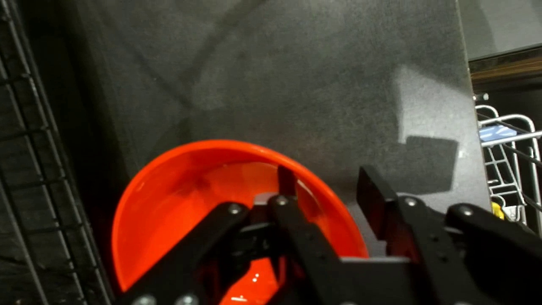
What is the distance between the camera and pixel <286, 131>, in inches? Approximately 7.1 in
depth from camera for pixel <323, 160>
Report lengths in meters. Approximately 0.179 m
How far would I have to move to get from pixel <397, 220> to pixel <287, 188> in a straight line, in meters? Approximately 0.047 m
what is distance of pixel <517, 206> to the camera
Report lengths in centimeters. Approximately 28.1 cm
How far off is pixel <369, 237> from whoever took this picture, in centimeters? Approximately 18.4 cm
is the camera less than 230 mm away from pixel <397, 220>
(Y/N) Y
